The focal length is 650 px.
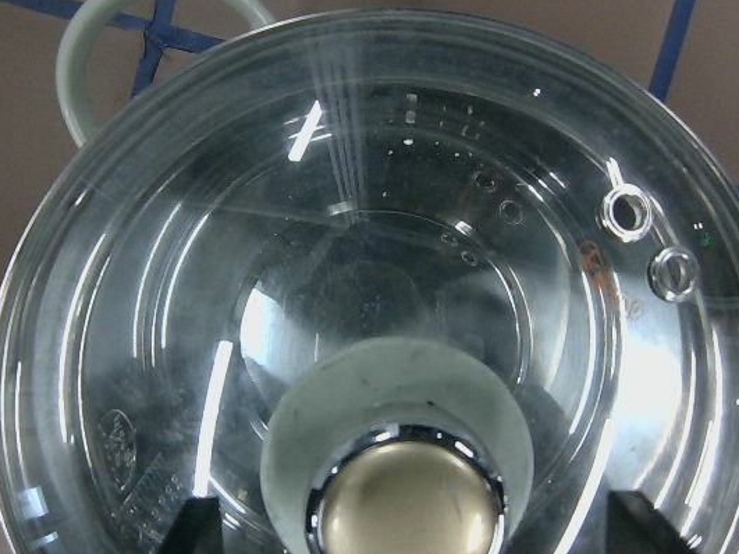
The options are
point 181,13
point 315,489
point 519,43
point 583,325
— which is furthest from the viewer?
point 181,13

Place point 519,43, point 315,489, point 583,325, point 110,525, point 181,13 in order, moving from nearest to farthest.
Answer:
point 315,489 < point 519,43 < point 110,525 < point 583,325 < point 181,13

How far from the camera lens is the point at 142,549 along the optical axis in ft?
0.696

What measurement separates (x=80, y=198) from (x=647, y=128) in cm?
16.3

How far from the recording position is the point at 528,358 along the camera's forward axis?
25.5 cm

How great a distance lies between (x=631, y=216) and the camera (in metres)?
0.203

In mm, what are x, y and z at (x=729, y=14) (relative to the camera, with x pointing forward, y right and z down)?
(316, 176, -128)

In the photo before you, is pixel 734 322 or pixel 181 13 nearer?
pixel 734 322

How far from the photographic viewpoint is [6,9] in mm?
302

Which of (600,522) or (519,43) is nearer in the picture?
(519,43)

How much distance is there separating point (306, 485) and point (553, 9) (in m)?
0.262

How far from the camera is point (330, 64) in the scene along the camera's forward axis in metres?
0.185

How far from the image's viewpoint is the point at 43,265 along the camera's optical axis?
0.182 meters

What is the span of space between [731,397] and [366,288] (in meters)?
0.128

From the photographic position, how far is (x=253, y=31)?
177 mm

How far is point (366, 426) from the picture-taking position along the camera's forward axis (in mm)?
141

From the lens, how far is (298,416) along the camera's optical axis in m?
0.158

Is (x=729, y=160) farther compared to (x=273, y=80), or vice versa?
(x=729, y=160)

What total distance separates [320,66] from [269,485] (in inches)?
4.53

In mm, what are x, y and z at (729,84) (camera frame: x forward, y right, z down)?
(320, 178, -95)

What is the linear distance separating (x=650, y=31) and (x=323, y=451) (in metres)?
0.273

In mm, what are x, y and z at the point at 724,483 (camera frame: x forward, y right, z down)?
(199, 109, 63)
